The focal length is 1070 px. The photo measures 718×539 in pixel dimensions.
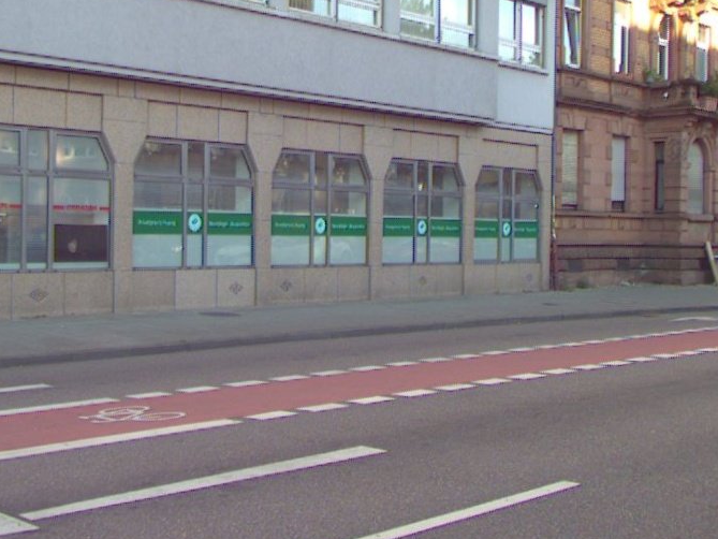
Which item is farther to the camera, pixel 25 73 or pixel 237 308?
pixel 237 308

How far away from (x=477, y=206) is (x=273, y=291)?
22.7 feet

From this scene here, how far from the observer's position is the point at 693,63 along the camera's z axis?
34431 millimetres

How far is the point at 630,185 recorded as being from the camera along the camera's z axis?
32.0m

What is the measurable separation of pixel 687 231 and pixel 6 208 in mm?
20881

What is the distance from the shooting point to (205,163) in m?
19.5

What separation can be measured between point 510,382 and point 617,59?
830 inches

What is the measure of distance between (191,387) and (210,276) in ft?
28.6

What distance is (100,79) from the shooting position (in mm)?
17513

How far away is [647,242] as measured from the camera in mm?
32341

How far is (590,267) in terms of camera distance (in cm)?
2984

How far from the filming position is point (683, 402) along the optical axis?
10488mm

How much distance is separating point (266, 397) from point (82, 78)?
8.94 m

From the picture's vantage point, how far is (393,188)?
23.7 meters

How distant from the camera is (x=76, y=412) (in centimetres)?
927

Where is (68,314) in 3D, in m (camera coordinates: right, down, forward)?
(-4.78, 0.70, 17.02)

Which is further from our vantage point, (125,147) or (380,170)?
(380,170)

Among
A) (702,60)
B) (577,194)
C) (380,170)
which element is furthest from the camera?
(702,60)

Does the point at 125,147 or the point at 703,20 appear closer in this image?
the point at 125,147

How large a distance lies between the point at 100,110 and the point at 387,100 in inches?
285

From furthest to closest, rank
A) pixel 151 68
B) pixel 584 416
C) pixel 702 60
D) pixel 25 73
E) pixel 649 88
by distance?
pixel 702 60 → pixel 649 88 → pixel 151 68 → pixel 25 73 → pixel 584 416

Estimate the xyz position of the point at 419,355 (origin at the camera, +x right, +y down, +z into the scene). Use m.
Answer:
(0.75, 1.08, 14.21)

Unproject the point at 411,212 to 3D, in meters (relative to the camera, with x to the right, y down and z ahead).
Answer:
(1.11, -1.24, 24.22)
